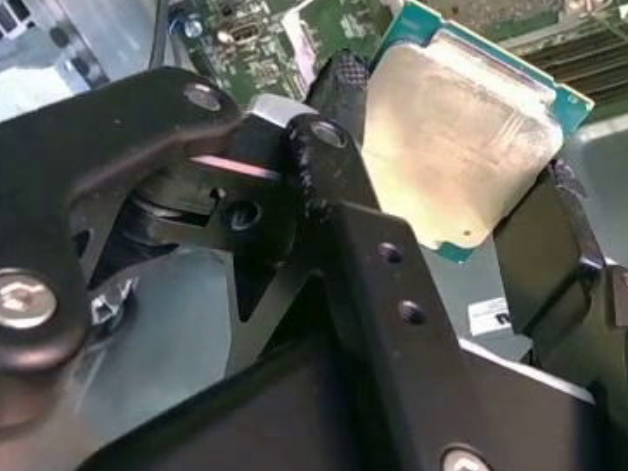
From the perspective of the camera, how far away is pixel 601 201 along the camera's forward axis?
0.289 m

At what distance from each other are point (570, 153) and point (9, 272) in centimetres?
30.2

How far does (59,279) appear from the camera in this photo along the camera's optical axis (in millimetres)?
68

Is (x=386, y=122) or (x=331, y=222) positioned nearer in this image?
(x=331, y=222)

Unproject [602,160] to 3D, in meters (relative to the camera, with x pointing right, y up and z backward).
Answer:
(0.136, 0.035, -0.309)

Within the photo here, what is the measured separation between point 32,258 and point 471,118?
3.62 inches

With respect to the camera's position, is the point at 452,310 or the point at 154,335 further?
the point at 154,335

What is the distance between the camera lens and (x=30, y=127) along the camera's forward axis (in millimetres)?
84

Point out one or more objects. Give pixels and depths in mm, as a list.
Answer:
- cpu (457, 146): 140 mm

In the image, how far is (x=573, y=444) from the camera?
82mm

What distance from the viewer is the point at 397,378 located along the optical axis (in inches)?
2.72

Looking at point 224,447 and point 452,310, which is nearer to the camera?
point 224,447

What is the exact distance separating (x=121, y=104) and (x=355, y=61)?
5.9 cm

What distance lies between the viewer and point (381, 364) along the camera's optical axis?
71 mm

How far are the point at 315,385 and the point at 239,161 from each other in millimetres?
44

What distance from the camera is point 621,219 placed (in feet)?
0.904

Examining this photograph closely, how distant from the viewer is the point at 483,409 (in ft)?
0.230

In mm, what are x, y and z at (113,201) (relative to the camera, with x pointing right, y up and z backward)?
(-25, 4, -90)
